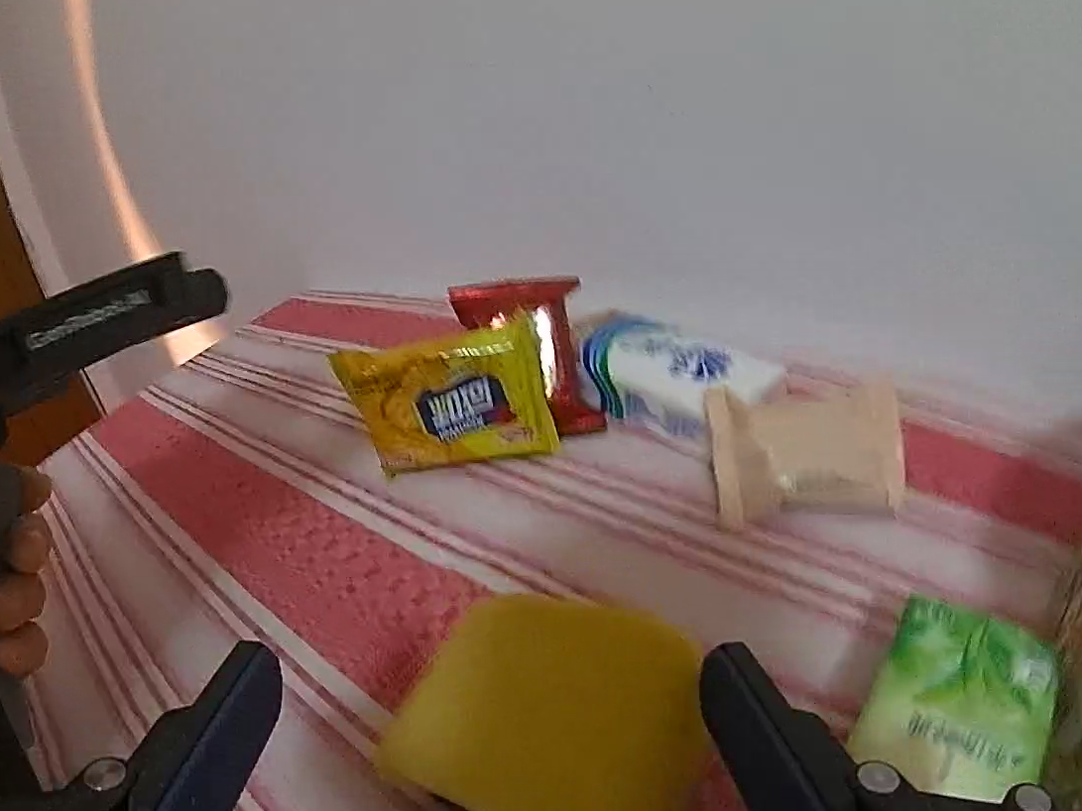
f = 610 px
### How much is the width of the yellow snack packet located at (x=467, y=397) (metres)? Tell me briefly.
The real-world width of the yellow snack packet located at (x=467, y=397) is close to 0.085 meters.

